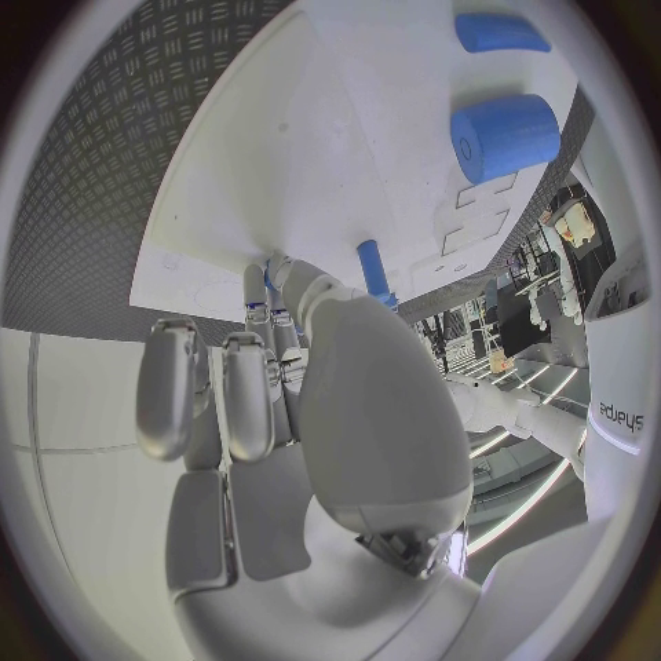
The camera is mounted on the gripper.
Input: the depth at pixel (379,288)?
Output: 13.5 cm
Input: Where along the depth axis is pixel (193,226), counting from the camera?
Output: 9.2 cm
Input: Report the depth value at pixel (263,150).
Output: 7.0 cm
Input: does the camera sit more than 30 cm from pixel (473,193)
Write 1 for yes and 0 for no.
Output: 0
